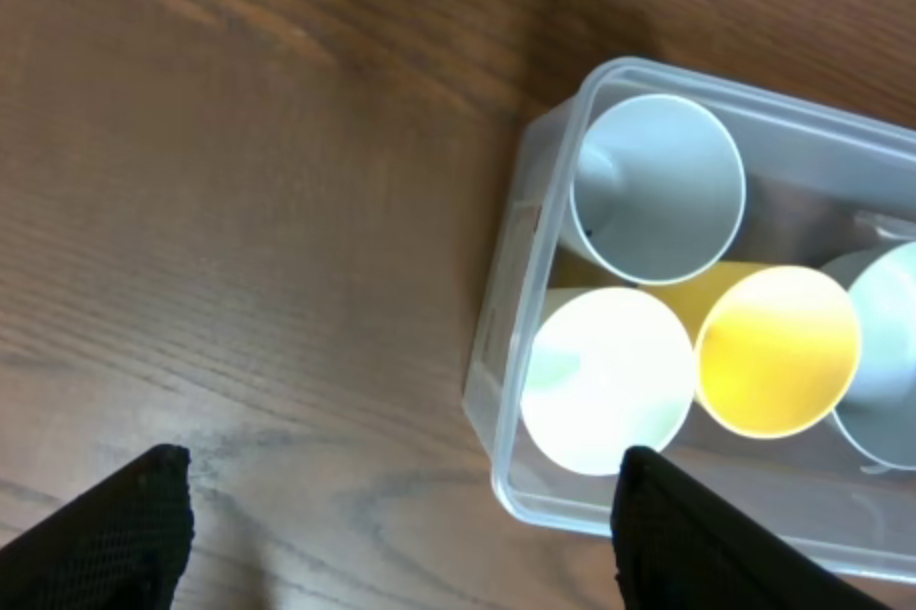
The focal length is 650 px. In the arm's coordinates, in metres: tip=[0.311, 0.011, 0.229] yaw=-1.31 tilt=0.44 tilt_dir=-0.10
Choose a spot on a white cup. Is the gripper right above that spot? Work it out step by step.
White cup: at (657, 189)
Spot straight below the gripper: (317, 295)
Offset right in the picture ~ 0.164 m
Offset up in the picture ~ 0.056 m
Picture right, in the arm's axes = (cos(yaw), sin(yaw)) = (cos(-1.31), sin(-1.31)) = (0.258, -0.966)
Picture up, in the arm's axes = (-sin(yaw), cos(yaw)) = (0.966, 0.258)
Move = offset right * picture right + offset up * picture up = 0.164 * (0.258, -0.966) + 0.056 * (0.966, 0.258) = (0.096, -0.144) m
New position = tip + move = (0.311, 0.011) + (0.096, -0.144) = (0.407, -0.133) m
Distance to move = sqrt(0.096**2 + (-0.144)**2) = 0.173 m
Lined up (within 0.02 m)? 0.173 >= 0.02, so no
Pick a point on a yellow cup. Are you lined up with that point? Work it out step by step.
Yellow cup: at (769, 317)
Spot straight below the gripper: (317, 295)
Offset right in the picture ~ 0.195 m
Offset up in the picture ~ -0.002 m
Picture right, in the arm's axes = (cos(yaw), sin(yaw)) = (cos(-1.31), sin(-1.31)) = (0.258, -0.966)
Picture up, in the arm's axes = (-sin(yaw), cos(yaw)) = (0.966, 0.258)
Move = offset right * picture right + offset up * picture up = 0.195 * (0.258, -0.966) + (-0.002) * (0.966, 0.258) = (0.048, -0.189) m
New position = tip + move = (0.311, 0.011) + (0.048, -0.189) = (0.359, -0.178) m
Distance to move = sqrt(0.048**2 + (-0.189)**2) = 0.195 m
Lined up (within 0.02 m)? 0.195 >= 0.02, so no
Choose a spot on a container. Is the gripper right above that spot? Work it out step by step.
Container: at (861, 183)
Spot straight below the gripper: (317, 295)
Offset right in the picture ~ 0.279 m
Offset up in the picture ~ 0.060 m
Picture right, in the arm's axes = (cos(yaw), sin(yaw)) = (cos(-1.31), sin(-1.31)) = (0.258, -0.966)
Picture up, in the arm's axes = (-sin(yaw), cos(yaw)) = (0.966, 0.258)
Move = offset right * picture right + offset up * picture up = 0.279 * (0.258, -0.966) + 0.060 * (0.966, 0.258) = (0.130, -0.254) m
New position = tip + move = (0.311, 0.011) + (0.130, -0.254) = (0.441, -0.243) m
Distance to move = sqrt(0.130**2 + (-0.254)**2) = 0.285 m
Lined up (within 0.02 m)? 0.285 >= 0.02, so no
